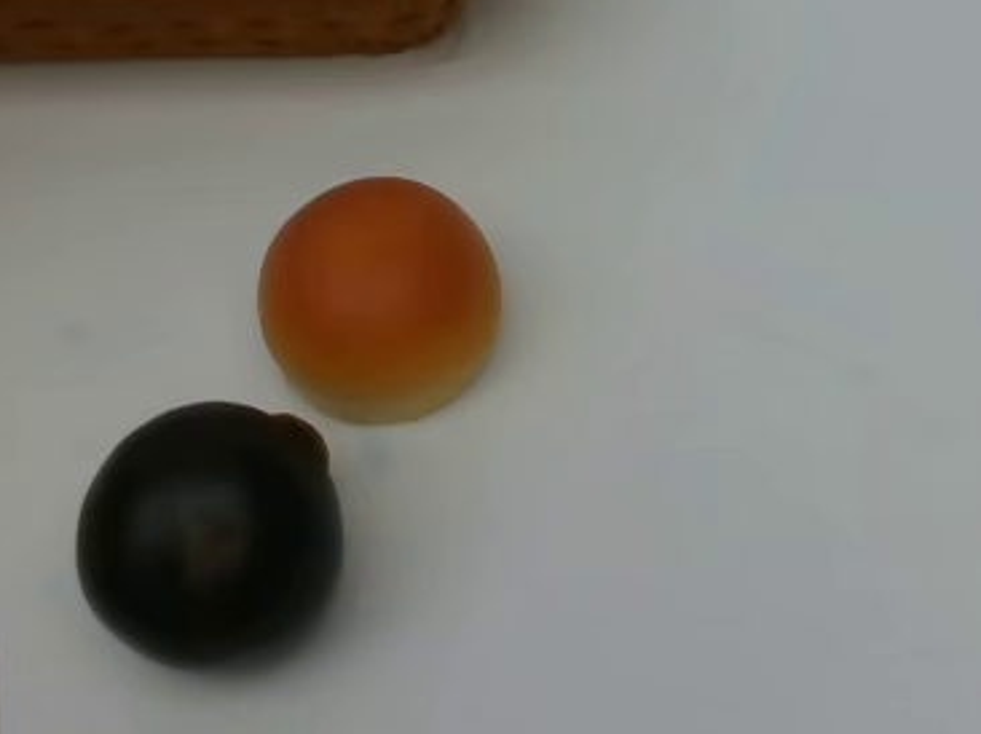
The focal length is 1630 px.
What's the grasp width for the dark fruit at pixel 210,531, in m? 0.061 m
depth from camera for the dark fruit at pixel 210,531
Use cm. 37.0 cm
